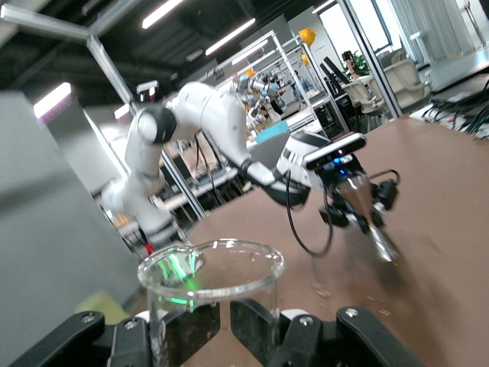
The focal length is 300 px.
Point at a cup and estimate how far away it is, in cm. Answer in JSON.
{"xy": [215, 313], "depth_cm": 9.8}
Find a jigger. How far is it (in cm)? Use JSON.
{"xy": [355, 190], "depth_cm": 47.1}
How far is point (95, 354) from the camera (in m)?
0.096
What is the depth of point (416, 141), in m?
1.014
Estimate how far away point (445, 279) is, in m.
0.448
